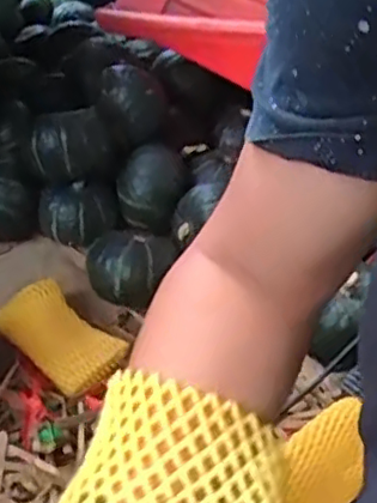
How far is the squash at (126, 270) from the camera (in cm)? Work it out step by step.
Edges: (85, 253), (178, 253)
Real size ≈ 9.0 cm
Size in pixels = 178 - 85 = 93 px
Focal length ≈ 710 px
Depth = focal length × real size / size in pixels = 710 × 9.0 / 93 = 68.7 cm
